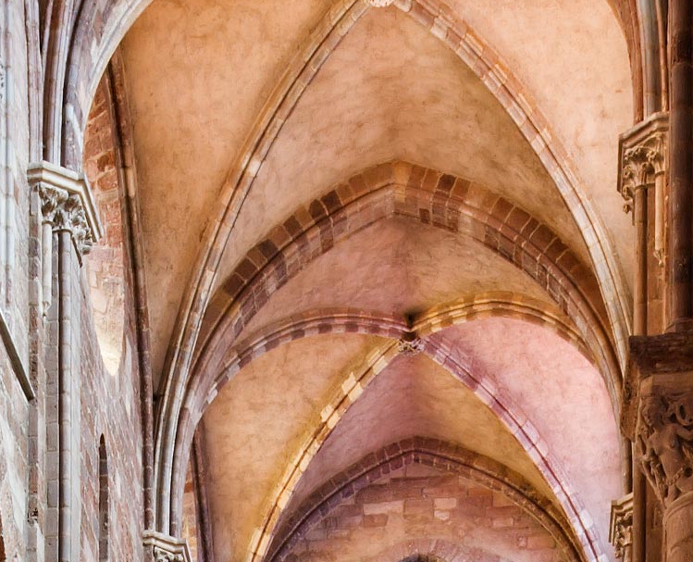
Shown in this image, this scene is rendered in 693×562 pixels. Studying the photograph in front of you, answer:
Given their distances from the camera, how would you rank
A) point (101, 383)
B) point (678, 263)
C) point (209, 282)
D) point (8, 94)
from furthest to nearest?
point (209, 282), point (101, 383), point (8, 94), point (678, 263)

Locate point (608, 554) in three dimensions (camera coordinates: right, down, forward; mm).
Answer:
(2577, 2686, 21752)

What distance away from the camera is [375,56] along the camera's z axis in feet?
59.2

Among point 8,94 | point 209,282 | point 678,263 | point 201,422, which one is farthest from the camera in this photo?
point 201,422

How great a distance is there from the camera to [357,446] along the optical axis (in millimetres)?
23199

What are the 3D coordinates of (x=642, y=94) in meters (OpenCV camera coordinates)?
(1.84, -1.16, 13.77)

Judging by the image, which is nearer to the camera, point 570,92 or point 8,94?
point 8,94

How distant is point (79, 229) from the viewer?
1315 cm

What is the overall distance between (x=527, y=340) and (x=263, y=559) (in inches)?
144

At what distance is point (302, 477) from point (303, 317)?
2.67 metres

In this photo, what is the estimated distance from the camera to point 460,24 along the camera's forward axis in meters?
17.4

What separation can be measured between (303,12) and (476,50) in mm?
1415

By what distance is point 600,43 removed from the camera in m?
17.2

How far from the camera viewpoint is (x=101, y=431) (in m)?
15.2

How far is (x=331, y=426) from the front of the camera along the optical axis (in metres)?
22.1

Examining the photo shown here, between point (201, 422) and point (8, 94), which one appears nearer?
point (8, 94)

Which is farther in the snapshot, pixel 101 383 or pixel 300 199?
pixel 300 199

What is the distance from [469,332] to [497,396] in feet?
2.81

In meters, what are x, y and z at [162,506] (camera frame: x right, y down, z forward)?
(-1.48, 1.82, 17.88)

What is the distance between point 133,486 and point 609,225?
14.0ft

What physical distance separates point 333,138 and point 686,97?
29.1ft

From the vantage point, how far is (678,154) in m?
9.84

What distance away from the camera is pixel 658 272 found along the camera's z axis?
14245 mm
